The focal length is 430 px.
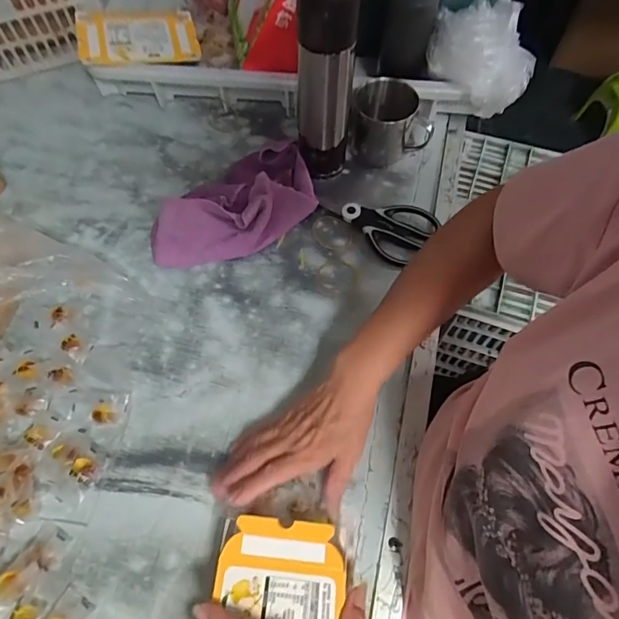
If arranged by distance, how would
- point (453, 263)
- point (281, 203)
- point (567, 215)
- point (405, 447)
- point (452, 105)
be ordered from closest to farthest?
point (567, 215)
point (453, 263)
point (405, 447)
point (281, 203)
point (452, 105)

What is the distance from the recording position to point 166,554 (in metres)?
0.390

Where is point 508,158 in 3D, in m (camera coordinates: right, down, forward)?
(0.433, -0.327, 0.954)

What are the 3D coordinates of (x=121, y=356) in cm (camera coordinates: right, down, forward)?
(-21.2, 5.3, 47.9)

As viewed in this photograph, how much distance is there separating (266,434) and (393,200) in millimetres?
353

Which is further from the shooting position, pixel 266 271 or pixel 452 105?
pixel 452 105

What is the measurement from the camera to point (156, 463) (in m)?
0.427

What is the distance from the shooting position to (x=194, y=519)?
1.320 feet

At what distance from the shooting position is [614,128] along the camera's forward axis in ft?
4.625

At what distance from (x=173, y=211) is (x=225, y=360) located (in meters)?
0.206

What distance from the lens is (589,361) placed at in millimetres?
248

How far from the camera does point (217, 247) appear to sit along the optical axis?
0.529 meters

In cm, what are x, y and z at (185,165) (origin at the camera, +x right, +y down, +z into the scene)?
(-18.1, -20.8, 62.5)

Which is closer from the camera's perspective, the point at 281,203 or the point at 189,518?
the point at 189,518

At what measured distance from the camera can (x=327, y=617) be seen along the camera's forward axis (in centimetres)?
34.1

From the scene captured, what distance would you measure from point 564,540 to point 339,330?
29.2 centimetres

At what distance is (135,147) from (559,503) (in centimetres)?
68.0

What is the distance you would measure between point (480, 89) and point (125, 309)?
521 mm

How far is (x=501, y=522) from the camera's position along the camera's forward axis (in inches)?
10.69

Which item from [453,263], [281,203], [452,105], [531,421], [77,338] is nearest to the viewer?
[531,421]

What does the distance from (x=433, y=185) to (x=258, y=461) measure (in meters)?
0.430

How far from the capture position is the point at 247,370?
473 millimetres
